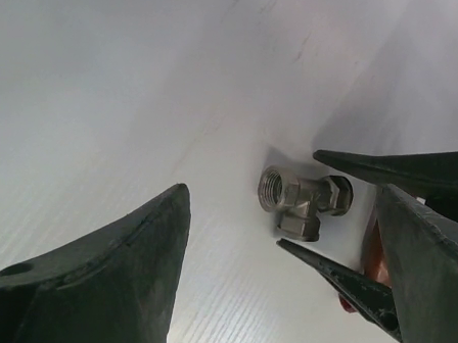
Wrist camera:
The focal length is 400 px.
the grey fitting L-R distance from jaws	right by 0.007 m
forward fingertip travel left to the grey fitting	0.037 m
